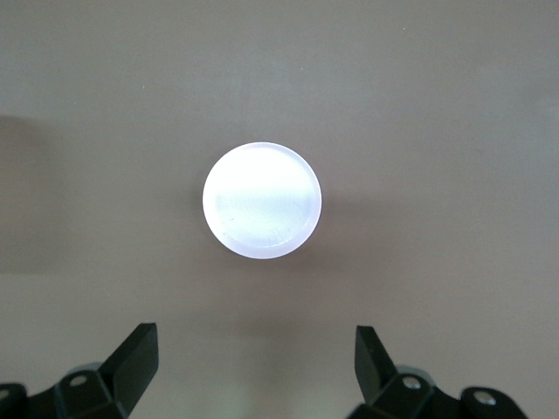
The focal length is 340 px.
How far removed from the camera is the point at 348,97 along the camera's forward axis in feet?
1.694

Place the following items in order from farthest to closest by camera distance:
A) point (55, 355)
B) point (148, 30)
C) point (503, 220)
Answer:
point (55, 355)
point (503, 220)
point (148, 30)

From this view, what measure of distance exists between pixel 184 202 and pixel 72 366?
0.373 meters

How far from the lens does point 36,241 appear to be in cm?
55.9

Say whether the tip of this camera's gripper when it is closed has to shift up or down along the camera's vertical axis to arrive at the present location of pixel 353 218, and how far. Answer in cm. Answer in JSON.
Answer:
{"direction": "up", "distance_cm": 4.7}

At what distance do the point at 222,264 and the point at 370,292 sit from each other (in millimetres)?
259

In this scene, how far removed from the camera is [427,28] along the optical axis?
1.631ft

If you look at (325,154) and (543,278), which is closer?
(325,154)

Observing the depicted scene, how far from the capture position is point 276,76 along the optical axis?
50.9 cm

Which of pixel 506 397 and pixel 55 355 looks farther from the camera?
pixel 55 355

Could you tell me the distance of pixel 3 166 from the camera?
53.3 centimetres

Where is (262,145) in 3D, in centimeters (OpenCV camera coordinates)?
(-2.9, -10.0, 51.7)

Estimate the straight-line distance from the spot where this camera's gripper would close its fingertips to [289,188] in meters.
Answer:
0.386

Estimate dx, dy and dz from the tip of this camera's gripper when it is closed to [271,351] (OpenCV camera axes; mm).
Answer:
(-8, 192, 439)

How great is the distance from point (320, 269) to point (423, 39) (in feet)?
1.278

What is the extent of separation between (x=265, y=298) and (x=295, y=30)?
429mm

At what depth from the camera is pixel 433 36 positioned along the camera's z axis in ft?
1.638

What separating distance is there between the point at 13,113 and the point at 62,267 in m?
0.255

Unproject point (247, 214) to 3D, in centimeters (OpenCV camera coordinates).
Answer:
(-5.5, 0.6, 54.7)

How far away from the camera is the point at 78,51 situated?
50.0 cm

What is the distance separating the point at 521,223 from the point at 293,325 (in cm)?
42.1

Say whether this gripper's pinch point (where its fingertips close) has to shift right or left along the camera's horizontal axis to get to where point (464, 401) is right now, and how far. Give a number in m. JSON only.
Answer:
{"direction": "right", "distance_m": 0.063}

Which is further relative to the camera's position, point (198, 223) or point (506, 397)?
point (198, 223)

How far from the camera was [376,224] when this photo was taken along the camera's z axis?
1.827 ft

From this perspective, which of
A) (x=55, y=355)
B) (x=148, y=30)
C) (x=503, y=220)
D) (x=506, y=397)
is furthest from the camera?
(x=55, y=355)

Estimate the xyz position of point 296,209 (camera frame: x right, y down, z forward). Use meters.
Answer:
(0.024, -0.002, 0.545)

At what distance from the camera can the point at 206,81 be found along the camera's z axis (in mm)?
510
